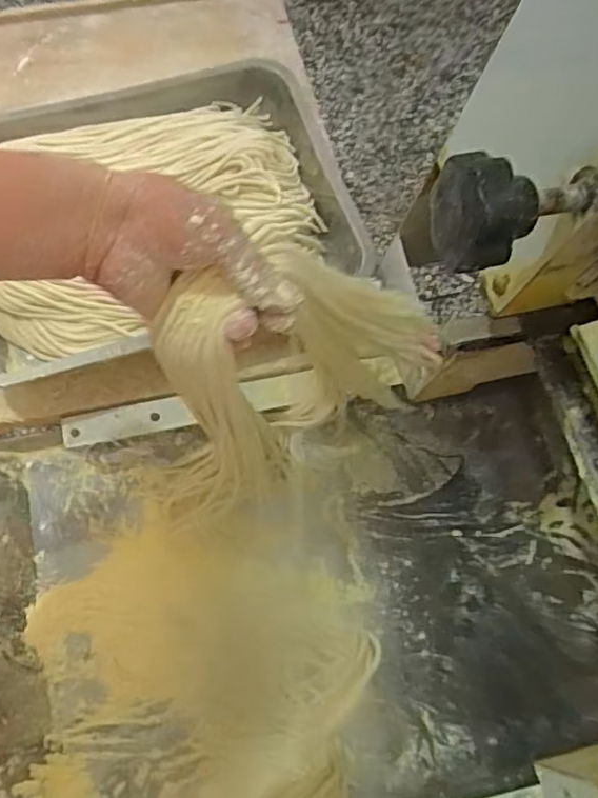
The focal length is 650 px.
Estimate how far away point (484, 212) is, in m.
0.331
